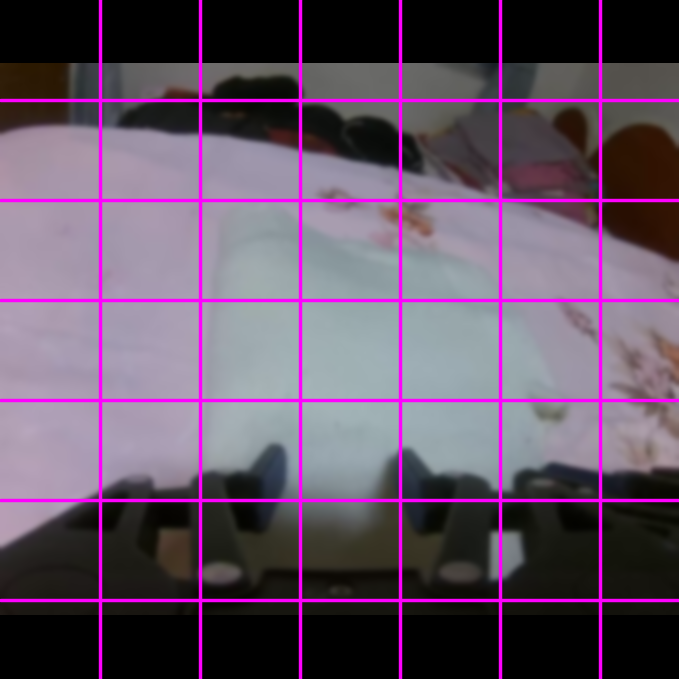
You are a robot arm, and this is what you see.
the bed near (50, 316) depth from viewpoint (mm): 196
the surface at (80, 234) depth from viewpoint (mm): 252
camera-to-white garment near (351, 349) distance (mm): 182
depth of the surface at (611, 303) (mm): 413
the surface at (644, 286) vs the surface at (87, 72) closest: surface at (644, 286)
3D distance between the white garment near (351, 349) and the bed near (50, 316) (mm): 177
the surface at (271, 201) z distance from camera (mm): 343
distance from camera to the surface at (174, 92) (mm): 1192
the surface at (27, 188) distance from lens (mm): 276
